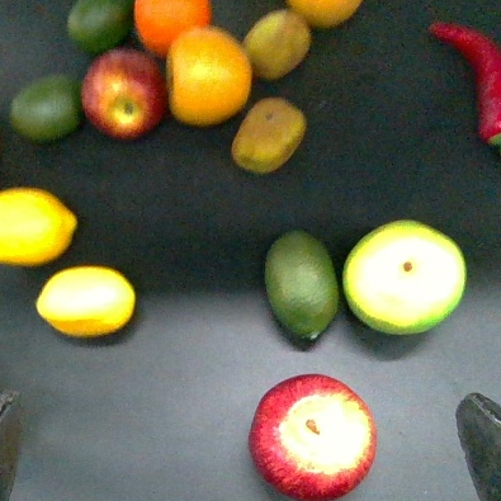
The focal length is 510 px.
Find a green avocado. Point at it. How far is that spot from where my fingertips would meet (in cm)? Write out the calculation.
Where the fingertips would meet: pixel (234, 411), depth: about 10.0 cm
Green avocado: pixel (299, 283), depth: about 37.2 cm
Forward = object depth - fingertip depth = 37.2 - 10.0 = 27.2 cm
Right of the fingertips: about 6.9 cm
Down from the fingertips: about -3.3 cm
Straight-line distance = sqrt(forward^2 + right^2 + down^2) = sqrt(27.2^2 + 6.9^2 + (-3.3)^2) = 28.3 cm
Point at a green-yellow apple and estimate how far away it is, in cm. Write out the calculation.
Pixel: (403, 275)
Edges: (362, 320), (446, 236)
Apparent size = sqrt((446 - 362)^2 + (320 - 236)^2) = 119 px
Real size: about 8.5 cm
Distance = focal length * real size / apparent size = 510 * 8.5 / 119 = 36.4 cm
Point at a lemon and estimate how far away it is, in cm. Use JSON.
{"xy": [19, 227], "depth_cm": 42.1}
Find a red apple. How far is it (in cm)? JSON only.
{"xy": [312, 438], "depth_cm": 31.9}
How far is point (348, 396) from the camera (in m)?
0.34
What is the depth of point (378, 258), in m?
0.36
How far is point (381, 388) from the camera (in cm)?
37.2
